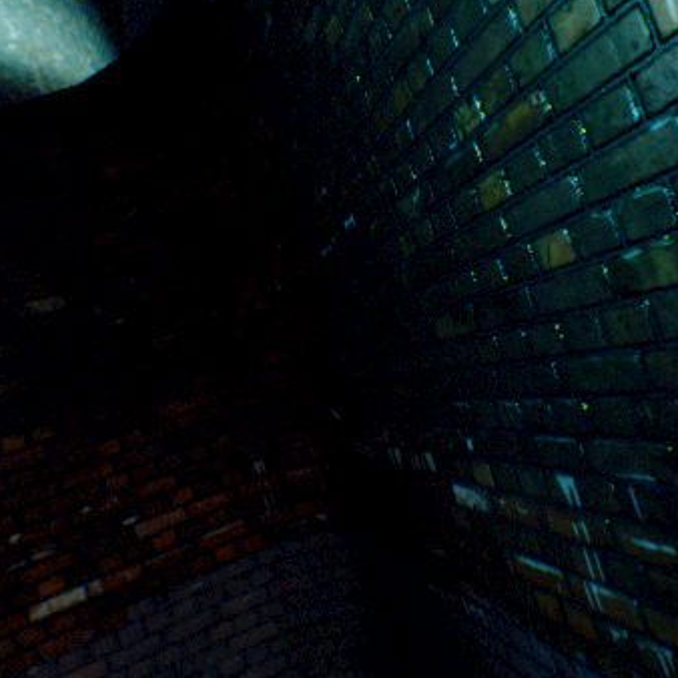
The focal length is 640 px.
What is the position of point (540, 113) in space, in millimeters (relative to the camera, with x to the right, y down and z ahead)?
(414, -462, 1240)

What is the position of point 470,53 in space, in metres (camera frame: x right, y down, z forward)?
(0.30, -0.66, 1.39)

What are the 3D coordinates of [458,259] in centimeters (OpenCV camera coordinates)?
(34, -23, 174)

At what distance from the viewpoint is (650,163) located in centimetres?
103

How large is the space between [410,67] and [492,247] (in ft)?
1.79

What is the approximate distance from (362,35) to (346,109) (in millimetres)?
307

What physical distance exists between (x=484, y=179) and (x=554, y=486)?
31.4 inches

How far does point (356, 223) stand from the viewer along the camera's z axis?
2.36 meters

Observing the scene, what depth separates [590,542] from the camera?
1575mm

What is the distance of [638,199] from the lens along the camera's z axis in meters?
1.08

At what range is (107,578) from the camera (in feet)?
11.7

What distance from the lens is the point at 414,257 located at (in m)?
1.99

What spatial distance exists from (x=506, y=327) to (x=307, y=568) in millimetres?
2537

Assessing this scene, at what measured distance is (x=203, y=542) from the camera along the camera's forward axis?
3716mm

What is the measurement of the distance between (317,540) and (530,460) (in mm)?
2216

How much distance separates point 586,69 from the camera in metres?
1.09

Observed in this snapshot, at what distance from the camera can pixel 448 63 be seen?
58.4 inches
